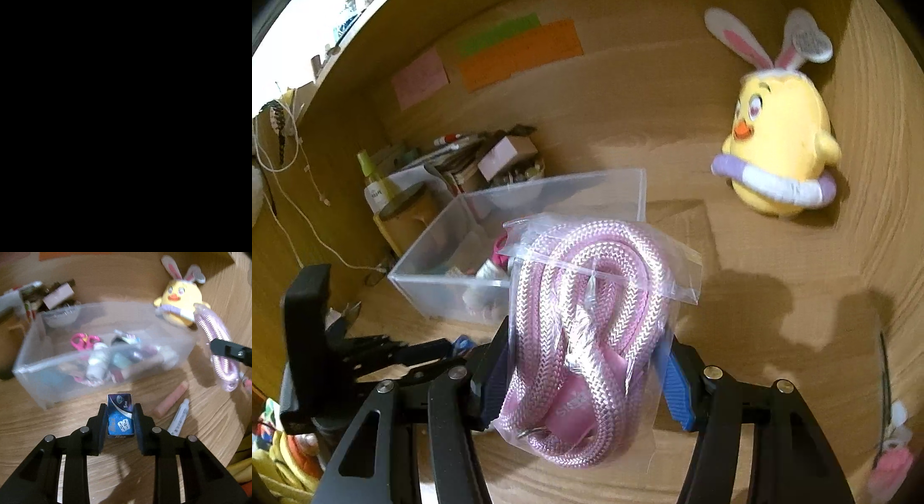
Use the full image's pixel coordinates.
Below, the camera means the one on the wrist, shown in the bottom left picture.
Looking at this photo, what's the depth of the worktop @ (24, 426)? I need it in metres. Answer in JSON.
=> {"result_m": 0.108}
If I'm looking through this camera, how far away is the surface at (90, 439)? I need it in metres. Answer in JSON.
=> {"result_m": 0.070}
Which one's further back, the surface at (146, 450) or the surface at (136, 463)? Answer in JSON.
=> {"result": "surface at (136, 463)"}
quick q: the surface at (29, 388) farther from cam than the surface at (173, 411)? Answer in JSON.
=> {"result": false}
